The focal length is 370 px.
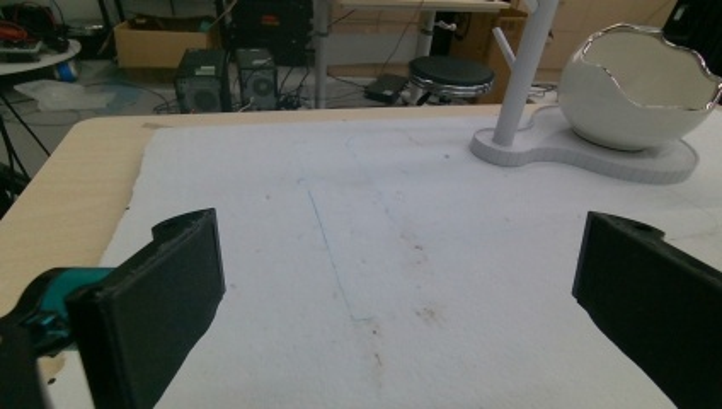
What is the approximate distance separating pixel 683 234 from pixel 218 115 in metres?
0.483

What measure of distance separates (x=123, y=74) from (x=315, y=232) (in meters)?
2.864

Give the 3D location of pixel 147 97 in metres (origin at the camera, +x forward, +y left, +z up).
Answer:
(2.183, 1.272, 0.634)

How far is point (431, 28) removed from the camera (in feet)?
6.733

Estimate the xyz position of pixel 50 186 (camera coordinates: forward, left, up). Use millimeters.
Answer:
(317, 269, 16)

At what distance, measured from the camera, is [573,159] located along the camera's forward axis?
1.235 feet

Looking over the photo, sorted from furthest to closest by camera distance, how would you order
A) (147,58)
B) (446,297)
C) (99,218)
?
1. (147,58)
2. (99,218)
3. (446,297)

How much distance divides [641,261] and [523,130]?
1.201 ft

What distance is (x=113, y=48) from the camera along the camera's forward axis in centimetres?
263.2

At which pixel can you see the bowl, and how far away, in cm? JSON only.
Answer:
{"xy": [639, 84], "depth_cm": 40.3}

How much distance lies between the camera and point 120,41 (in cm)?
225.7

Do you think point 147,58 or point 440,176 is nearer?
point 440,176

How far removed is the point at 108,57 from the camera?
265.8 centimetres

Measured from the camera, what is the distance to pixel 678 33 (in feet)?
8.182

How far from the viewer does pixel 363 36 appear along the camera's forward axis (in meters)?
2.231

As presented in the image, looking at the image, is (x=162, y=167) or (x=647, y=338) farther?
(x=162, y=167)

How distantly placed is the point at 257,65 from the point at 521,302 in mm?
1632

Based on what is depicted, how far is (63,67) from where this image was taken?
2.318 metres
